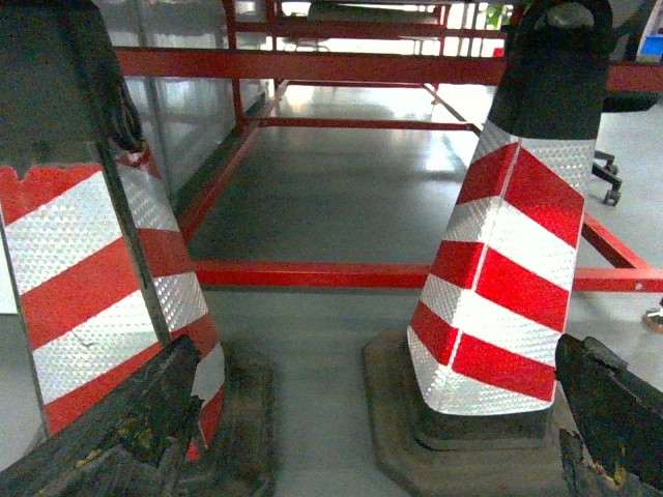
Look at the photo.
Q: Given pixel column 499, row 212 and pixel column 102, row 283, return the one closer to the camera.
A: Pixel column 102, row 283.
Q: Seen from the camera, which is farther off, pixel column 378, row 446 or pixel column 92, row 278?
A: Pixel column 378, row 446.
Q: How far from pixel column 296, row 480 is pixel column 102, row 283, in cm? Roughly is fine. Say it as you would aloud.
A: Forty-two centimetres.
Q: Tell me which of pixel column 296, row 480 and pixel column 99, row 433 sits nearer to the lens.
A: Pixel column 99, row 433.
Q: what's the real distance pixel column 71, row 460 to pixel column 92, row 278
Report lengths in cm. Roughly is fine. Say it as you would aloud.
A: Forty-three centimetres.
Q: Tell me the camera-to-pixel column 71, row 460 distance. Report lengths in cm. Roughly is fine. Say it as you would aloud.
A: Six centimetres.
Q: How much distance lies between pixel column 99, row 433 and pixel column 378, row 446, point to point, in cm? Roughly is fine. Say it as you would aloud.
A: Sixty-six centimetres.
